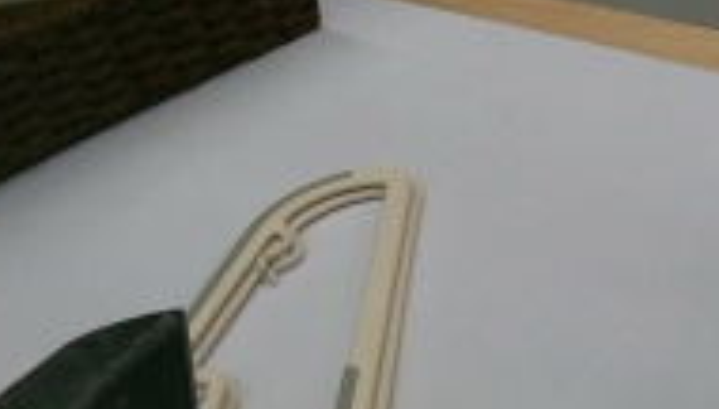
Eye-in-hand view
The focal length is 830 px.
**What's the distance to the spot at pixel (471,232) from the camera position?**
Approx. 36.9 centimetres

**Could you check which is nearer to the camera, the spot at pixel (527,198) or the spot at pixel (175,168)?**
The spot at pixel (527,198)

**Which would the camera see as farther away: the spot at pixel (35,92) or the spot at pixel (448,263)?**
The spot at pixel (35,92)

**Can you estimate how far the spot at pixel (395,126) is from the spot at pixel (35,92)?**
Approx. 18.7 centimetres

